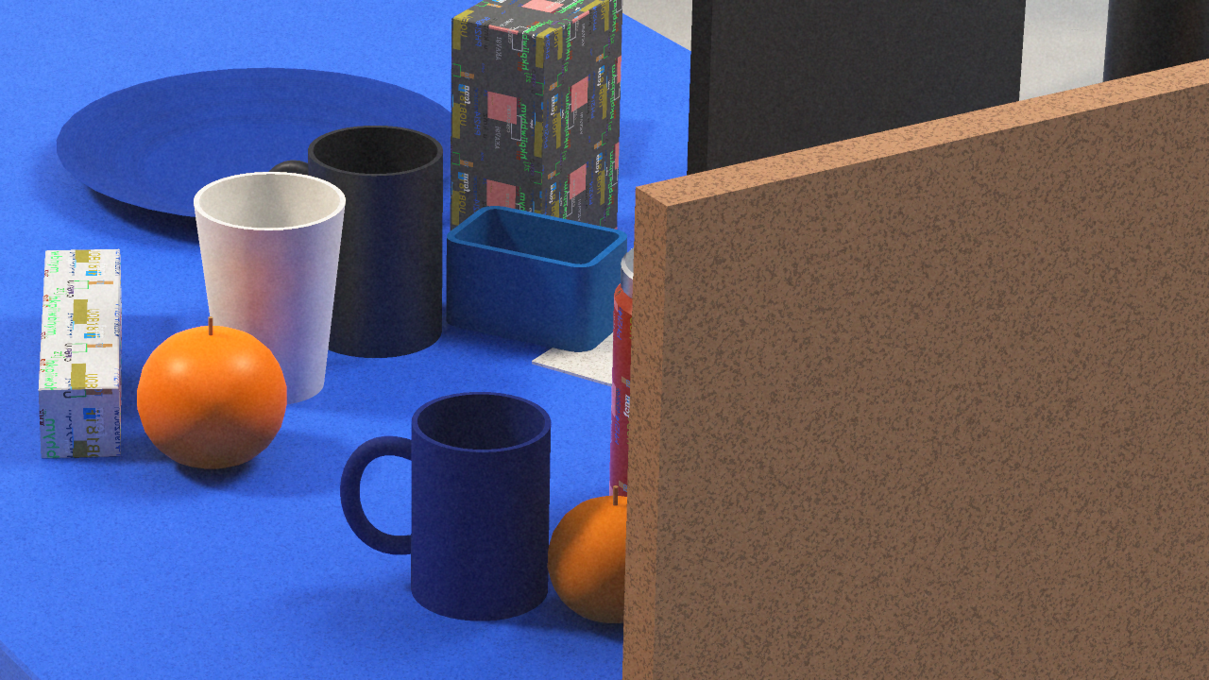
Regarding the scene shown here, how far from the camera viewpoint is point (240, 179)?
235.1 centimetres

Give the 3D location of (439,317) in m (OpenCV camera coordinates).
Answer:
(-0.096, -0.013, 2.422)

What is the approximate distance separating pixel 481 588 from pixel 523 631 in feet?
0.10

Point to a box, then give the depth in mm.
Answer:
(80, 354), 2295 mm

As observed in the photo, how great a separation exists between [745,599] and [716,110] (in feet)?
0.68

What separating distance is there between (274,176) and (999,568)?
862 millimetres

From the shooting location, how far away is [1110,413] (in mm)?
1584

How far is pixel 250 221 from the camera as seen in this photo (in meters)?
2.36

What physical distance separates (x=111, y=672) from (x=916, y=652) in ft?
1.98

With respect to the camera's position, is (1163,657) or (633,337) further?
(1163,657)

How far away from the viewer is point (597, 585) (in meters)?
2.08

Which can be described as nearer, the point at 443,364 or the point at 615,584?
the point at 615,584

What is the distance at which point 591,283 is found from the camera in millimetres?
2394

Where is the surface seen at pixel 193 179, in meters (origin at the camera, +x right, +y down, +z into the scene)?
(-0.259, -0.101, 2.627)

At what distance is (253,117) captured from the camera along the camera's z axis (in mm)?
2721

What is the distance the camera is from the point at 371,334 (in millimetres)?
2394

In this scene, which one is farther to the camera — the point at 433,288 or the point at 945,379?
the point at 433,288

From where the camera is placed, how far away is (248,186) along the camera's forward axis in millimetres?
2354
